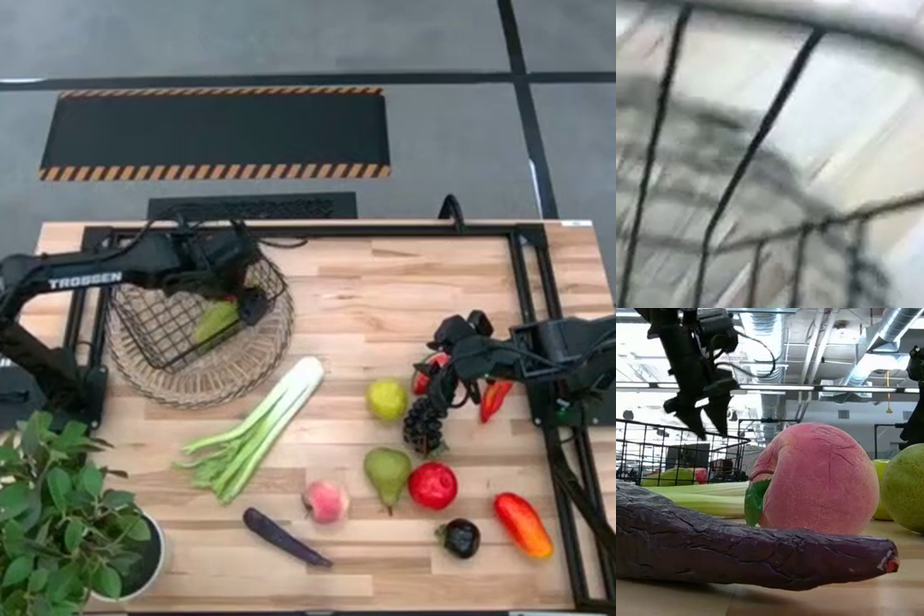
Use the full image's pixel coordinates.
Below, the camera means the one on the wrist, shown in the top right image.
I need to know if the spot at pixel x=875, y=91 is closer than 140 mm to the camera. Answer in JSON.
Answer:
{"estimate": false}
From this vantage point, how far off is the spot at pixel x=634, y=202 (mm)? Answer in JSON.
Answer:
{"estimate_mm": 236}
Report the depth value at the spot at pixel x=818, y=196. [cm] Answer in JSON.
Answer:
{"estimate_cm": 25.6}
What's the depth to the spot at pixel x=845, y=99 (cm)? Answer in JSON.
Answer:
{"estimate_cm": 27.0}
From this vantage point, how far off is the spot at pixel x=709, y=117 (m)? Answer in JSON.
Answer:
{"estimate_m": 0.255}
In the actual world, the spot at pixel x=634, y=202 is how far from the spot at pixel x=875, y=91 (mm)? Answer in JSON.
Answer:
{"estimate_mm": 104}
